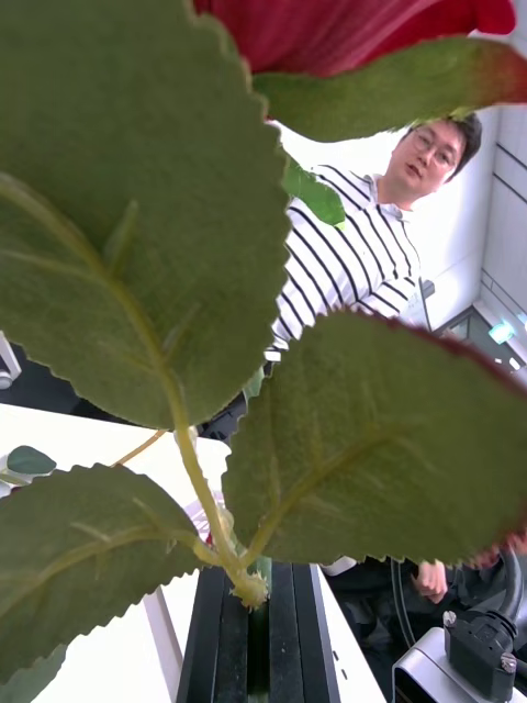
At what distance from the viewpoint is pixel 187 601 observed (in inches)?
20.02

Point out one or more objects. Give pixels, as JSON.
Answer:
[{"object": "red flower", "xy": [362, 29]}]

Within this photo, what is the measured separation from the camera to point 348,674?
624 millimetres

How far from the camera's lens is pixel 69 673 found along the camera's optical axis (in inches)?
15.03

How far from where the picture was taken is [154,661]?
462 millimetres

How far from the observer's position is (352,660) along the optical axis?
63.1cm

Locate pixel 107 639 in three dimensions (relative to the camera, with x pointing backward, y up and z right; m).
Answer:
(-0.433, -0.293, -0.157)

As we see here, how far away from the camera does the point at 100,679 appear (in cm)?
40.2

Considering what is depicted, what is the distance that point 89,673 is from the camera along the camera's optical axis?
0.397 metres

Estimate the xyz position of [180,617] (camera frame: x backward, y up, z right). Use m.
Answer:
(-0.496, -0.310, -0.094)

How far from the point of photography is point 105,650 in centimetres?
42.4
